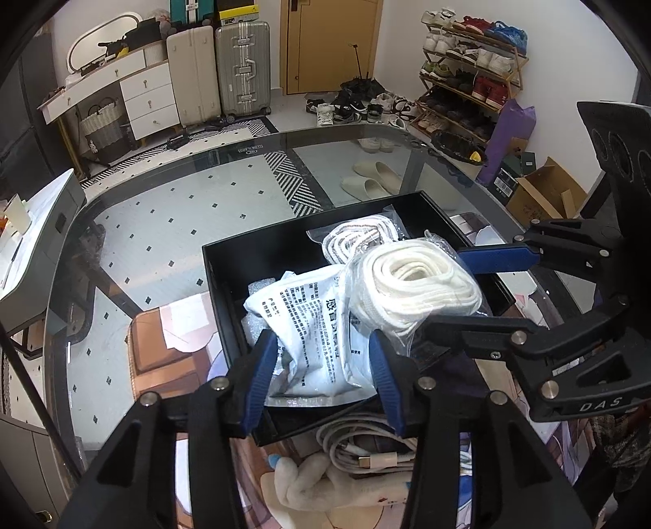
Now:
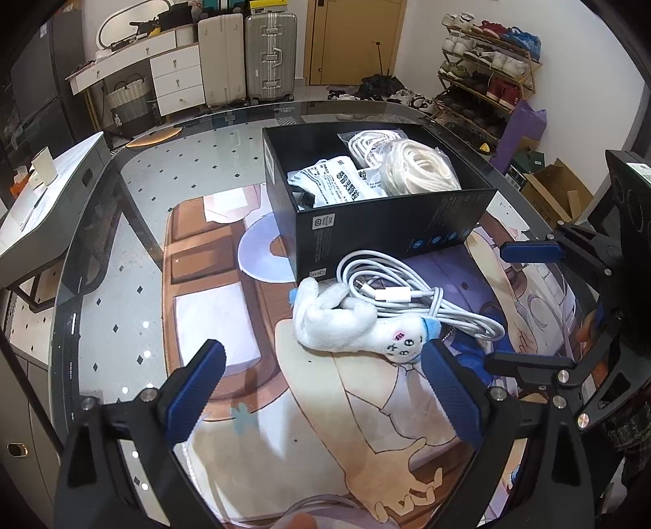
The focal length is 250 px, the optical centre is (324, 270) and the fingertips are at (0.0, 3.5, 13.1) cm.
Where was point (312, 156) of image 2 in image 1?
[277, 262]
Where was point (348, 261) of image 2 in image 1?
[328, 427]
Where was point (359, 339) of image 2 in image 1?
[342, 505]
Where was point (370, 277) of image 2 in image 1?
[353, 436]
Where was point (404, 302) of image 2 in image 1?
[389, 467]
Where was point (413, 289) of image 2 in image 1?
[400, 452]
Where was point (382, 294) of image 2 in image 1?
[366, 461]
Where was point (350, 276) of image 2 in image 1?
[331, 444]
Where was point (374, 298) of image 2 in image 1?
[358, 466]
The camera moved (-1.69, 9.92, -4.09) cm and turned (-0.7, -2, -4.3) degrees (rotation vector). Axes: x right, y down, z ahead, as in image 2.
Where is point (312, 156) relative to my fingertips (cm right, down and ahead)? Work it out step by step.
Same point in image 1: (277, 262)
Lens distortion: too large to triangulate
Estimated depth ≈ 22.1 cm
Right of the camera ≈ -1.1 cm
Down from the camera ≈ -10.9 cm
From the fingertips = (right, down, depth) - fingertips = (-1.1, -10.9, 22.1) - (0.0, 3.5, 13.1) = (-1.1, -14.4, 9.0) cm
If I closed now, would that point be between the fingertips? no
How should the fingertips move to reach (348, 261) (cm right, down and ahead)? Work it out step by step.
Same point in image 1: (328, 427)
Lens distortion: too large to triangulate
Estimated depth ≈ 17.6 cm
Right of the camera = (x - centre x) × depth / focal length = (348 - 324) × 17.6 / 250 = 1.7 cm
Down from the camera = (y - centre y) × depth / focal length = (261 - 270) × 17.6 / 250 = -0.6 cm
From the fingertips = (right, down, depth) - fingertips = (1.7, -0.6, 17.6) - (0.0, 3.5, 13.1) = (1.7, -4.1, 4.5) cm
If I closed now, would that point be between the fingertips? no
